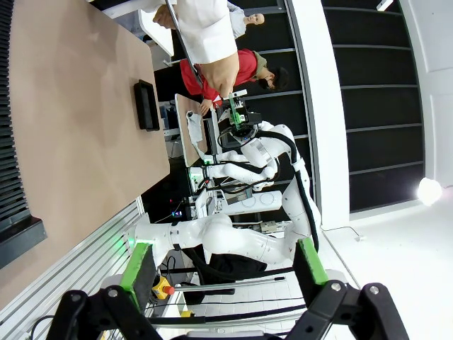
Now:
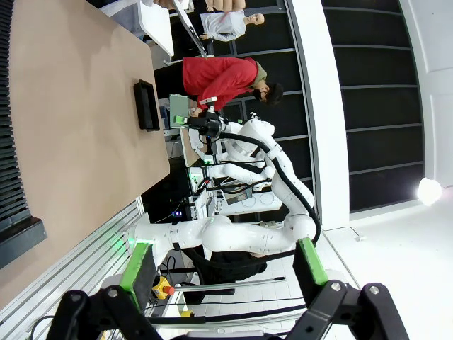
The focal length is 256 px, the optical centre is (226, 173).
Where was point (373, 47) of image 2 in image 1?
[373, 47]
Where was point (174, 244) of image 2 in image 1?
[174, 245]
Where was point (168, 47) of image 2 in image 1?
[168, 47]
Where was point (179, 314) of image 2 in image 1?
[179, 314]
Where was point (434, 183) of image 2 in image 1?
[434, 183]
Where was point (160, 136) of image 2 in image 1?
[160, 136]
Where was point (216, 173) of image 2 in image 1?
[216, 173]
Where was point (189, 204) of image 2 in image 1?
[189, 204]
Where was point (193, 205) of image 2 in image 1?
[193, 204]
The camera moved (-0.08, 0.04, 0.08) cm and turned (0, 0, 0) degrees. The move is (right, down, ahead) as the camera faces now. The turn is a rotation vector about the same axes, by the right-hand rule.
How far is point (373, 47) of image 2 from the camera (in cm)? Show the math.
Same point in image 1: (373, 47)
Lens distortion: too large to triangulate
Depth ≈ 411.0 cm
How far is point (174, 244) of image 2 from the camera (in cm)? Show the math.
Same point in image 1: (174, 245)
Lens distortion: small
Corrected for the turn = (174, 245) rotated by (0, 0, 0) degrees = (174, 245)
Shift in y = 245 − 244 = 1 px, too small to triangulate
Depth ≈ 99.3 cm
